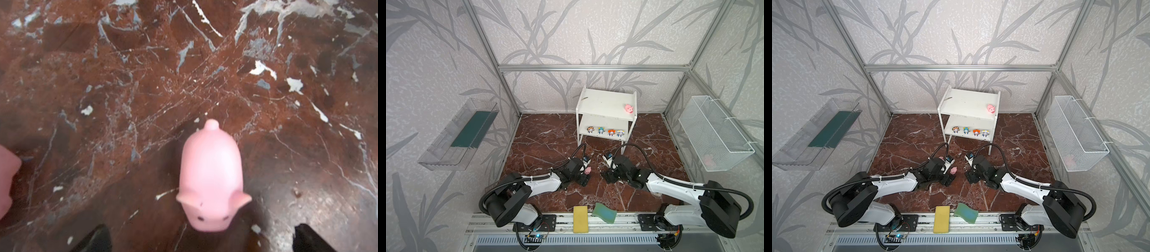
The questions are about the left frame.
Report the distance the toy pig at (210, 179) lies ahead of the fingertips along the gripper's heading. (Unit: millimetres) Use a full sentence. Ignoring sideways offset, the toy pig at (210, 179) is ahead of the fingertips along the tool axis by 13 millimeters.
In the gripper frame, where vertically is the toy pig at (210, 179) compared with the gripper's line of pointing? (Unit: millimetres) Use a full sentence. The TCP, moving up or down in the tool frame to center on the toy pig at (210, 179), needs to go 19 millimeters up.
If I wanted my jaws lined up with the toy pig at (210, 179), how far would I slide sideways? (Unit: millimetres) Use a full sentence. Laterally, the toy pig at (210, 179) lies away from the gripper tips by 5 millimeters right.
